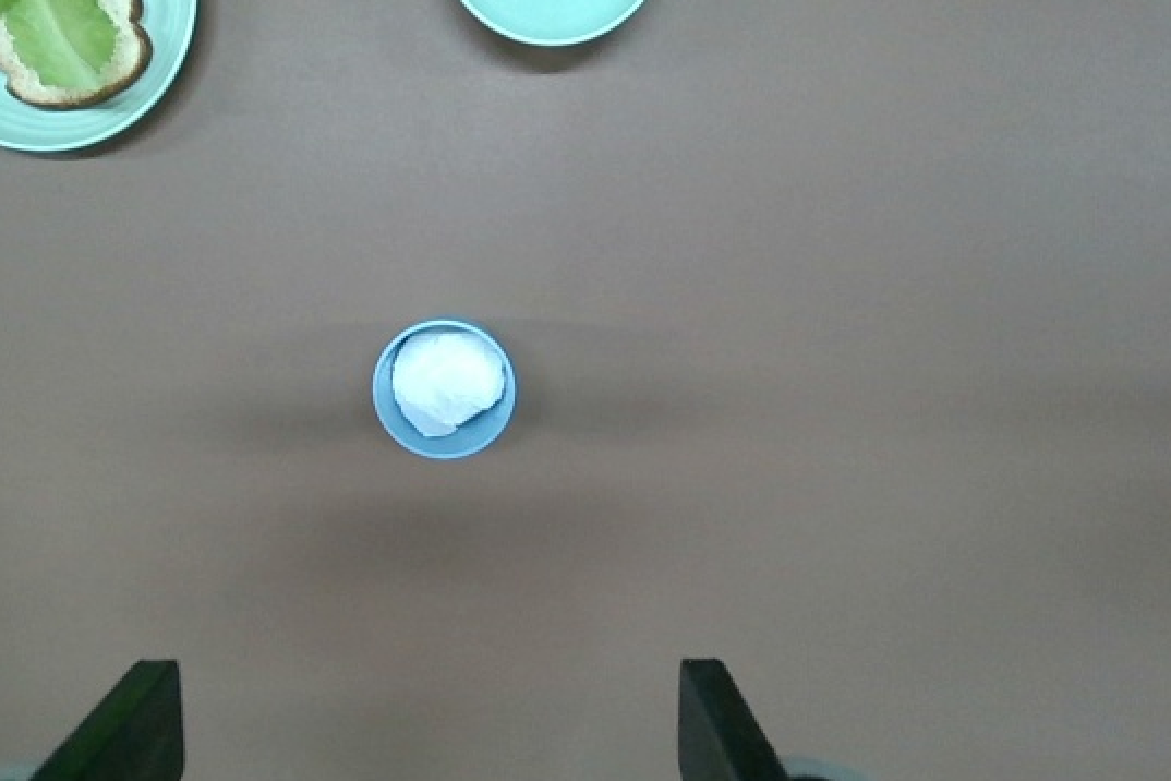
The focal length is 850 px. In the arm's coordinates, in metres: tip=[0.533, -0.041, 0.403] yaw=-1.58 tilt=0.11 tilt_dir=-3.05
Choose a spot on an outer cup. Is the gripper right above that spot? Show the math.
Outer cup: pixel (483, 430)
Going straight down, the gripper lands at: (462, 347)
Error right in the picture: about 0.010 m
Error up in the picture: about -0.048 m
Picture right, in the arm's axes = (cos(yaw), sin(yaw)) = (cos(-1.58), sin(-1.58)) = (-0.009, -1.000)
Picture up, in the arm's axes = (-sin(yaw), cos(yaw)) = (1.000, -0.009)
Move = error right * picture right + error up * picture up = 0.010 * (-0.009, -1.000) + (-0.048) * (1.000, -0.009) = (-0.048, -0.010) m
Goal = tip + move = (0.533, -0.041) + (-0.048, -0.010) = (0.485, -0.051) m
Distance to move = sqrt((-0.048)^2 + (-0.010)^2) = 0.049 m
Lined up (within 0.02 m)? 0.049 >= 0.02, so no
